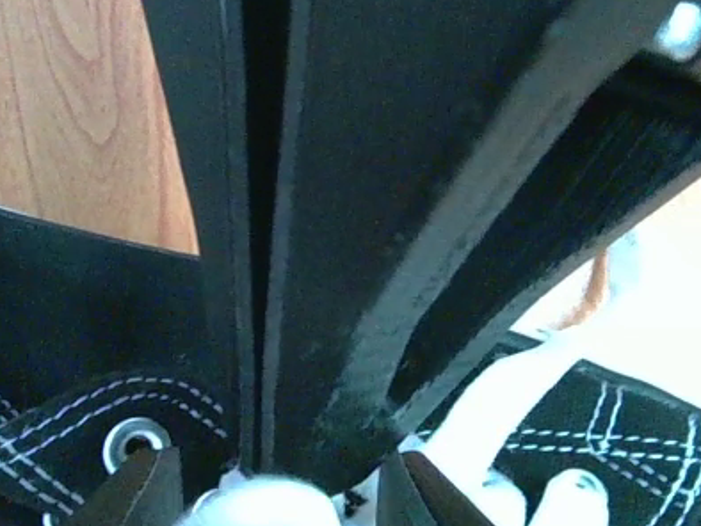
- distance camera pixel (513,427)
In inches, please. A rough figure will do. Answer in JSON.
- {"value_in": 5}
- Which is nearer in depth, pixel (637,0) or pixel (264,505)? Answer in JSON.
- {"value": "pixel (637,0)"}
- How far is pixel (691,418) from where the picture was taken in inches? A rough figure will do. Answer in JSON.
- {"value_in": 6}
- hey which is further back, pixel (306,381) or pixel (636,352)
Answer in JSON.
- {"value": "pixel (636,352)"}
